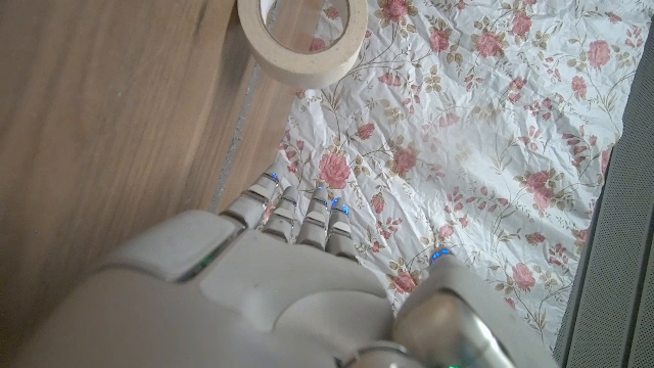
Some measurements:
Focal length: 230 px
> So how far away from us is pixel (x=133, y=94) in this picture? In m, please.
The distance between the camera and pixel (x=133, y=94) comes out to 0.125 meters.
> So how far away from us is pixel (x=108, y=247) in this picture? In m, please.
The distance between the camera and pixel (x=108, y=247) comes out to 0.139 meters.
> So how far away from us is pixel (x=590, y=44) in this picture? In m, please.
The distance between the camera and pixel (x=590, y=44) comes out to 0.570 meters.
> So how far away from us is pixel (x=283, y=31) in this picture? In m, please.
The distance between the camera and pixel (x=283, y=31) comes out to 0.330 meters.
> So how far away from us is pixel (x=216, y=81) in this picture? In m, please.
The distance between the camera and pixel (x=216, y=81) comes out to 0.199 meters.
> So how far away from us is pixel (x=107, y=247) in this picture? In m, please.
The distance between the camera and pixel (x=107, y=247) comes out to 0.138 meters.
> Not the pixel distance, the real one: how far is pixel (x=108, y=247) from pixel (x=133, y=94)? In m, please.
Going straight from pixel (x=108, y=247) to pixel (x=133, y=94) covers 0.086 meters.
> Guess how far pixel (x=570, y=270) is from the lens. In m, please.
Pixel (x=570, y=270) lies at roughly 0.585 meters from the camera.
